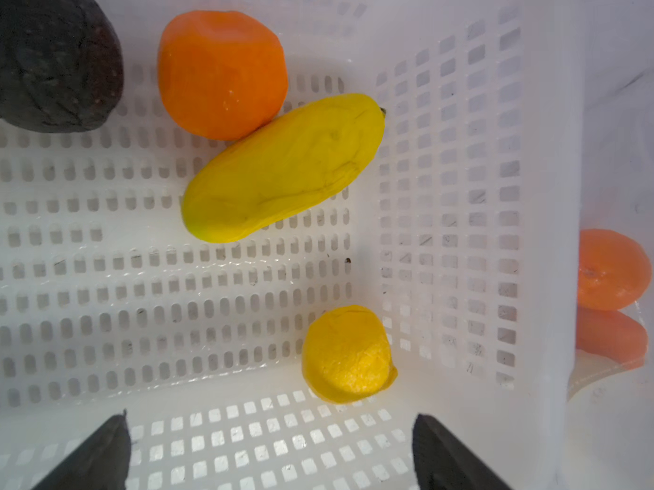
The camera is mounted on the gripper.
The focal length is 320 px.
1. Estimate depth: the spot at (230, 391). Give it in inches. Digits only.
7.8
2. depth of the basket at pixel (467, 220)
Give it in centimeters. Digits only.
17.6
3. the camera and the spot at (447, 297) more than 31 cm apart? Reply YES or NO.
NO
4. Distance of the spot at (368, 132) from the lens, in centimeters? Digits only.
17.5
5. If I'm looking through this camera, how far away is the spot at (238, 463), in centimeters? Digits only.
18.3
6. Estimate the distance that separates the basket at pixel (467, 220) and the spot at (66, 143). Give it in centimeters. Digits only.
21.2
